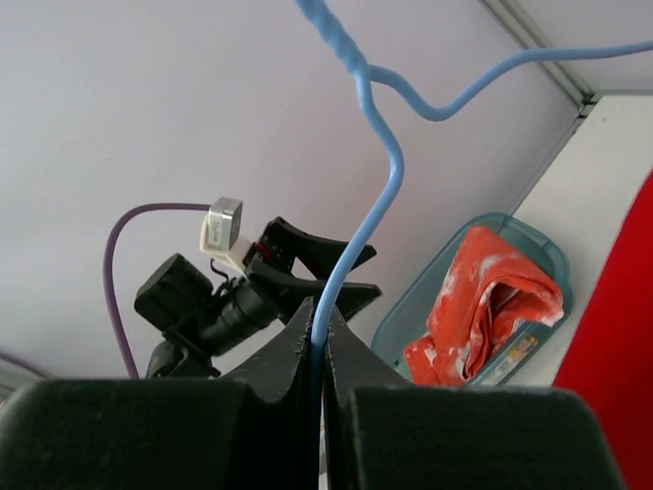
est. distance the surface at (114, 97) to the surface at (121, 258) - 25.6 cm
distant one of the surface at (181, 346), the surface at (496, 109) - the surface at (496, 109)
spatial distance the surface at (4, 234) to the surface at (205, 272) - 30.7 cm
